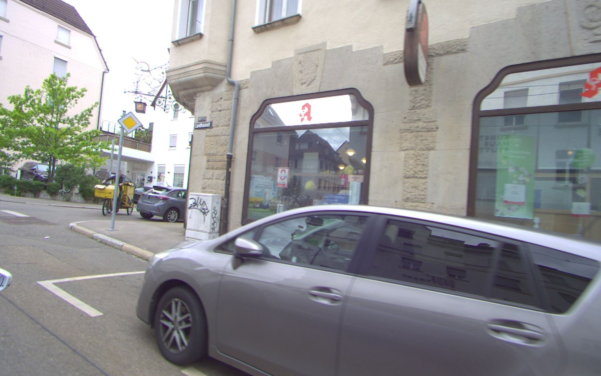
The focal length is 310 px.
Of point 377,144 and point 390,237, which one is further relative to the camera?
point 377,144

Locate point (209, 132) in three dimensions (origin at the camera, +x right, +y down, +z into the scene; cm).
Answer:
(-236, -156, 789)

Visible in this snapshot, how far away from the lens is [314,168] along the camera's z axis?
7126 mm

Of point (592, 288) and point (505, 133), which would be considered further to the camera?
point (505, 133)

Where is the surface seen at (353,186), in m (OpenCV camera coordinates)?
(0.99, -0.18, 5.88)

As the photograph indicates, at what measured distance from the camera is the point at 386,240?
2.21 m

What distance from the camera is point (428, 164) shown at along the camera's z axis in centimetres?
516

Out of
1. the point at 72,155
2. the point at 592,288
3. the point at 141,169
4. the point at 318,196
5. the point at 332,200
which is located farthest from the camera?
the point at 141,169

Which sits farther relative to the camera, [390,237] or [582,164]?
[582,164]

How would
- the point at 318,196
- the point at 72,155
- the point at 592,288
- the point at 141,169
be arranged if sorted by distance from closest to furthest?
the point at 592,288 < the point at 318,196 < the point at 72,155 < the point at 141,169

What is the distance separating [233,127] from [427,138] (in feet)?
14.3

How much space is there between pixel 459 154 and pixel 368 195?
1617 millimetres

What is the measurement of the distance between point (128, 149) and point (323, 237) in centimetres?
2936

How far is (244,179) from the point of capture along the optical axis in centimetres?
721

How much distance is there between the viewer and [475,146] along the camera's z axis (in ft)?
15.9

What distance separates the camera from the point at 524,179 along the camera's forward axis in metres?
4.70

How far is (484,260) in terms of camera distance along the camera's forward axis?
2.82 metres

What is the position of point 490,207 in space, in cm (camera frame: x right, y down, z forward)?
(290, 16, 475)

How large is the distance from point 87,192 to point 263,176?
14.7 metres

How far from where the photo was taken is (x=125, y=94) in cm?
879

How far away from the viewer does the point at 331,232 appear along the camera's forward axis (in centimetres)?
373

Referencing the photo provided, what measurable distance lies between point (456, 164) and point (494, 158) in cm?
68

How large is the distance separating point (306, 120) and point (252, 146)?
5.04 ft
